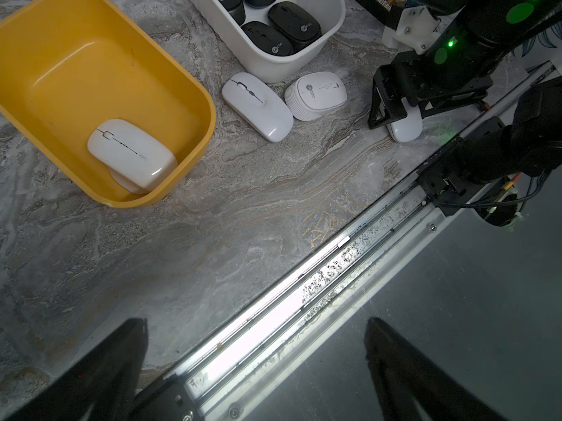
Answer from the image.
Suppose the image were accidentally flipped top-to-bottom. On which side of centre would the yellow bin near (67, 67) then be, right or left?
left
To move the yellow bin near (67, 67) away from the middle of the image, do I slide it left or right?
left
